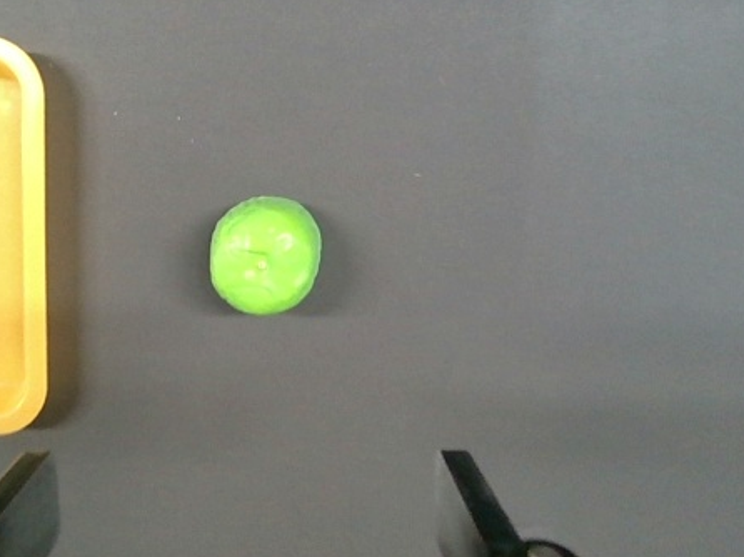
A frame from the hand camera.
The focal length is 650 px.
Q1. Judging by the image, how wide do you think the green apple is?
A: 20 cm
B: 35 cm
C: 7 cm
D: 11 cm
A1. C: 7 cm

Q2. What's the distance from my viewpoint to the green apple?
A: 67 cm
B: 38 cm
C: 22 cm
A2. B: 38 cm

